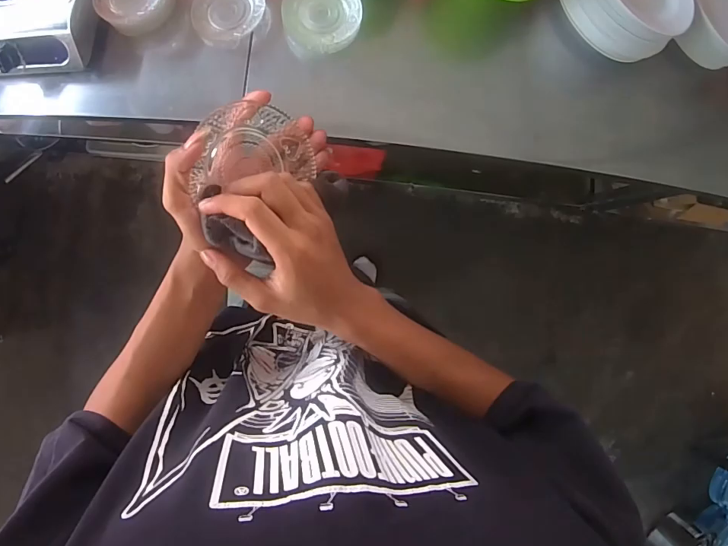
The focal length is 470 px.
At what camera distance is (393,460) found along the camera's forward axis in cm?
28.2

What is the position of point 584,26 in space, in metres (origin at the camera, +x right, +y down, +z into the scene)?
(0.397, -0.385, 0.644)

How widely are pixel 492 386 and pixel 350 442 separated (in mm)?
189

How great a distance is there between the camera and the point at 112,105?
2.103 ft

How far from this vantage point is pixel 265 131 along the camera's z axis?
0.381m

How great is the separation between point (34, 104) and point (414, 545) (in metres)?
0.834

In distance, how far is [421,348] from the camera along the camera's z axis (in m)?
0.395

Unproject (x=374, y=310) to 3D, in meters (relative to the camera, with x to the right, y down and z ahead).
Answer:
(0.009, 0.031, 0.386)

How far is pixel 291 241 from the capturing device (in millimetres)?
323

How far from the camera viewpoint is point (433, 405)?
40.3 centimetres

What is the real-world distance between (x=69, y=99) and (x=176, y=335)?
0.545 m

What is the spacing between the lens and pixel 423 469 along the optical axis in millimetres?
280

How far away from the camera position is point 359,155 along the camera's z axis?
129.6 cm

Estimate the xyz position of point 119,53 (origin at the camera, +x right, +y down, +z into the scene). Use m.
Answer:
(-0.395, -0.360, 0.629)

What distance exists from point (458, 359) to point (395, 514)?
7.76 inches

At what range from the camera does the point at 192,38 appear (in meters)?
0.650
